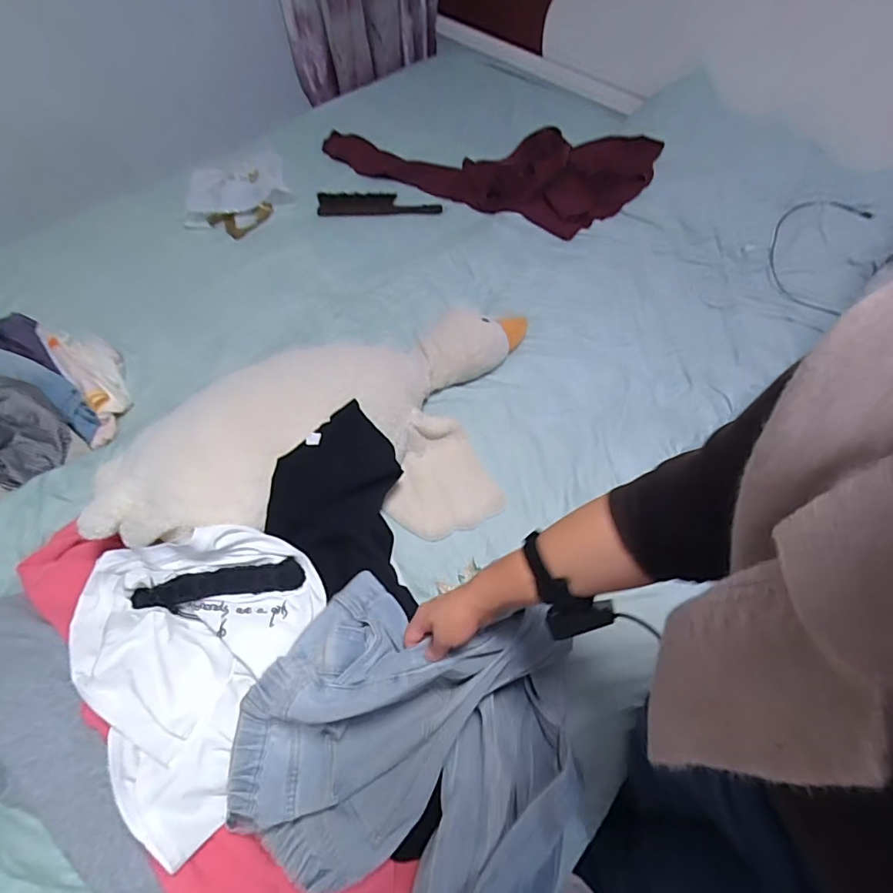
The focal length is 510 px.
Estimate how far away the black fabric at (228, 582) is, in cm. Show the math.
Edge pixels: (131, 604), (303, 569)
Physical size ≈ 25.1 cm
Apparent size = sqrt((303 - 131)^2 + (604 - 569)^2) = 176 px
Distance from the camera = focal length * physical size / apparent size = 510 * 25.1 / 176 = 72.7 cm
